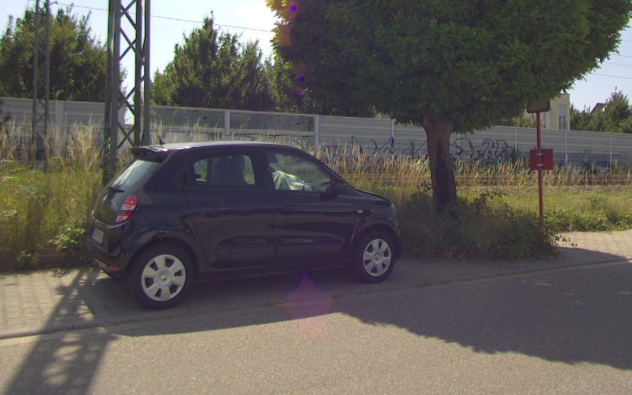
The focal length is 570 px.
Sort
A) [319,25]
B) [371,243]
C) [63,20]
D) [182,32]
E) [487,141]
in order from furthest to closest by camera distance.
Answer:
1. [487,141]
2. [182,32]
3. [63,20]
4. [319,25]
5. [371,243]

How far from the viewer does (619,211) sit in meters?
13.1

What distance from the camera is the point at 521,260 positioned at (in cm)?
837

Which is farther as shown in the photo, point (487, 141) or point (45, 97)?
point (487, 141)

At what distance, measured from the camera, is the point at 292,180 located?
23.6 ft

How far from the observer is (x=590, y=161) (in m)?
41.5

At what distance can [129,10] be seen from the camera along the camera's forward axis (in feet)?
30.0

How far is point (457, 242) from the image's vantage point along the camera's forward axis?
8.11 meters

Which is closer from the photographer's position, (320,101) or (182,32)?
(320,101)

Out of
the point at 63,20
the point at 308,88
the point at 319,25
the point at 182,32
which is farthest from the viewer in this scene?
the point at 182,32

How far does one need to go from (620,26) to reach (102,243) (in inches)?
303

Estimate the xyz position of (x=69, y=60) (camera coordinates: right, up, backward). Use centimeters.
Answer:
(-1138, 607, -2569)

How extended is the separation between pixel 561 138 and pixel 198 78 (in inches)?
1008

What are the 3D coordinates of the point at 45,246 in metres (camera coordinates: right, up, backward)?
(-3.38, -0.58, -7.14)

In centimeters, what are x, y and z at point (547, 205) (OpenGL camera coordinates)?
(504, -16, -1246)

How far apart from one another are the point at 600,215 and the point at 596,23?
18.9 feet

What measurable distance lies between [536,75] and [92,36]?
25.8 m

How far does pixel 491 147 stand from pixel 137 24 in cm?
3074

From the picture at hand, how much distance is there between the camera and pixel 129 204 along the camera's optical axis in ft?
17.0

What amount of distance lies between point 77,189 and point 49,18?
20.6 meters

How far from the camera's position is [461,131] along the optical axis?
938cm

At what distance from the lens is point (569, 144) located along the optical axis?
40.3 metres

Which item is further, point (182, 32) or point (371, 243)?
point (182, 32)
